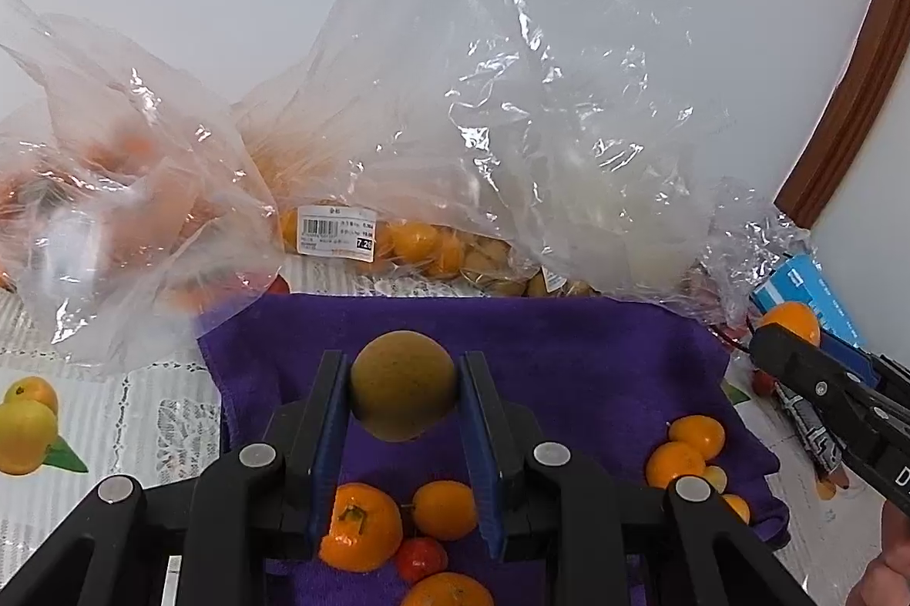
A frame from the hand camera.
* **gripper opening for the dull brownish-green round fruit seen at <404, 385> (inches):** 1
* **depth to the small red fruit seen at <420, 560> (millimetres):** 182
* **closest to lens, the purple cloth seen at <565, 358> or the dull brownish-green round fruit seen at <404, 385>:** dull brownish-green round fruit
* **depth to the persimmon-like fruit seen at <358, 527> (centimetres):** 17
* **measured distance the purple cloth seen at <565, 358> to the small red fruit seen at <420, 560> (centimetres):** 18
